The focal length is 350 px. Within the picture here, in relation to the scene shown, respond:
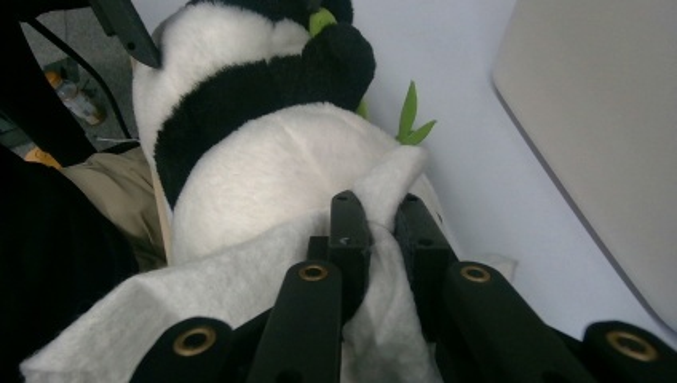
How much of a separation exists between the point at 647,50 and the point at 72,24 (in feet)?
5.960

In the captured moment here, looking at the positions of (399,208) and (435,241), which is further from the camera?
(399,208)

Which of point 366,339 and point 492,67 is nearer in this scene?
point 366,339

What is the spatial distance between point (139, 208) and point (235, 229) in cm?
32.5

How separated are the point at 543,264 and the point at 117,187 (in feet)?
1.354

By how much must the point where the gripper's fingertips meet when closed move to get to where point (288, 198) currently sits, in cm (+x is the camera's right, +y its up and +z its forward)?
(-2.6, 0.4, 0.6)

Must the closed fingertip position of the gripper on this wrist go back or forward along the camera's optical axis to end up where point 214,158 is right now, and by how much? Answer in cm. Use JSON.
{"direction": "forward", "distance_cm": 3.0}

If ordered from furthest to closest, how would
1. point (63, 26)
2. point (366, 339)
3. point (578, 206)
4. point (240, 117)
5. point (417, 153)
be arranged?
point (63, 26) → point (578, 206) → point (240, 117) → point (417, 153) → point (366, 339)

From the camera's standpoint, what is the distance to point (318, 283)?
67mm

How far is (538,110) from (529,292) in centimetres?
12.4

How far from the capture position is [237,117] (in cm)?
18.0

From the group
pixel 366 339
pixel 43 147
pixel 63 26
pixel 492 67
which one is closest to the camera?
pixel 366 339

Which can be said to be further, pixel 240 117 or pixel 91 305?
pixel 91 305

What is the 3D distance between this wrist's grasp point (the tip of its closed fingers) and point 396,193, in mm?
12

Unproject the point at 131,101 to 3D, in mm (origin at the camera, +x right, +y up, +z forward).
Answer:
(-711, 310, 1187)

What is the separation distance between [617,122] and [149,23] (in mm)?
410

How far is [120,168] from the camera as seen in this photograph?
15.83 inches

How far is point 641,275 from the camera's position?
0.204 meters

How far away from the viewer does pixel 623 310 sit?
0.214m

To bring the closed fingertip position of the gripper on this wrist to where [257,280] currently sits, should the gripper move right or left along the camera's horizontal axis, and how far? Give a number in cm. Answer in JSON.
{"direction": "left", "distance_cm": 3.1}

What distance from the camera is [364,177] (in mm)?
125

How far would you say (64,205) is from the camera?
33.3cm

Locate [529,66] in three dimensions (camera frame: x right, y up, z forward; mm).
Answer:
(130, 85, 235)

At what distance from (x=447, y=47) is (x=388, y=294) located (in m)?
0.297

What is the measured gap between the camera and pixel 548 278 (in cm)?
22.5

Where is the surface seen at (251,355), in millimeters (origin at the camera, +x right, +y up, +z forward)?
(-16, -29, 62)

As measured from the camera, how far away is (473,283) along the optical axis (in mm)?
67
